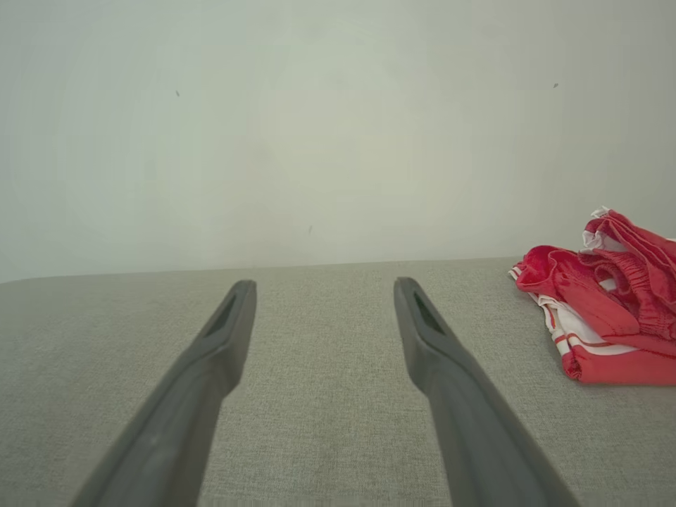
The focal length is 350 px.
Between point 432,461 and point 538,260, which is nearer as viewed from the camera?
point 432,461

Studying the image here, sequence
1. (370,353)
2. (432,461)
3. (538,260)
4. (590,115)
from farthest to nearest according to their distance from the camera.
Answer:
(590,115), (538,260), (370,353), (432,461)

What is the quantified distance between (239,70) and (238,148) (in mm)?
117

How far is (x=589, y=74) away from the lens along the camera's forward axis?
1.643 ft

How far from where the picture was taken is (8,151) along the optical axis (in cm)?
63.8

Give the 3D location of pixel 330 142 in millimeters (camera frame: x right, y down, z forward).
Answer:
(-11, -180, 575)

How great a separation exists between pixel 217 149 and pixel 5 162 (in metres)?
0.435

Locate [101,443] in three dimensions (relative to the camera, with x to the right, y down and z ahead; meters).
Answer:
(-0.164, 0.131, 0.224)

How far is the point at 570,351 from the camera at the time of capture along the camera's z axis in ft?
0.826

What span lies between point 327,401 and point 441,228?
437 millimetres

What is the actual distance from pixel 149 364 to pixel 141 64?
50.1 cm

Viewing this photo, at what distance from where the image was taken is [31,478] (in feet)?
0.668

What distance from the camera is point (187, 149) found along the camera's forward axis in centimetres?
60.3

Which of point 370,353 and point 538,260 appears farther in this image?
point 538,260

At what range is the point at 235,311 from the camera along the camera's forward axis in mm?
92

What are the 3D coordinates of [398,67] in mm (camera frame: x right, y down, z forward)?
(89, -274, 526)

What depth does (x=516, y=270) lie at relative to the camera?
39.3 centimetres

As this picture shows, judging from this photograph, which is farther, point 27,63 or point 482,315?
point 27,63

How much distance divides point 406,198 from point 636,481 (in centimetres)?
47.7

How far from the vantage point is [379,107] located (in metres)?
0.548

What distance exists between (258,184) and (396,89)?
0.270m

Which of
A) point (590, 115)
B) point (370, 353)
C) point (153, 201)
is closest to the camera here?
point (370, 353)

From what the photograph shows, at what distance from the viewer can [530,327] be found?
30.5 centimetres
